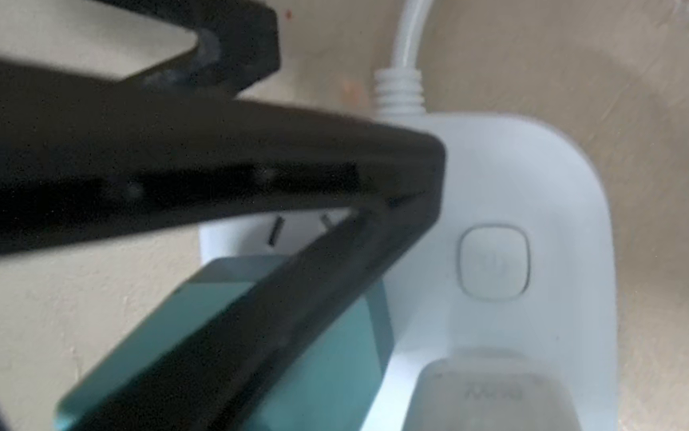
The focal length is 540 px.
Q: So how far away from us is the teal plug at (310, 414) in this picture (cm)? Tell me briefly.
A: Approximately 8.5 cm.
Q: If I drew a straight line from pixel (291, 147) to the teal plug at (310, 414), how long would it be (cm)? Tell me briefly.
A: About 3.9 cm apart.
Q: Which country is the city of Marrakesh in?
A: Morocco
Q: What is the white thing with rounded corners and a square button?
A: A power strip
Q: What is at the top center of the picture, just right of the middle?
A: It is a pale cable with a ribbed collar at its end.
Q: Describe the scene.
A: A white power strip lies on a beige surface, with a teal block-shaped item and a white plug on it. Black gripper parts reach in from the left and cover some of the view. The image is somewhat blurry.
